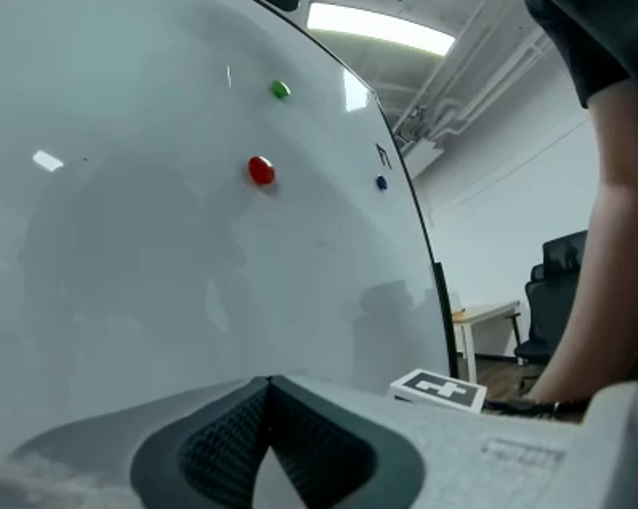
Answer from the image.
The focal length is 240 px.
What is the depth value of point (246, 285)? approximately 18.5cm
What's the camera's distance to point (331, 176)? approximately 33.7cm
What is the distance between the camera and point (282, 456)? approximately 8.9cm
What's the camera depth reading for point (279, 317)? approximately 20.4cm
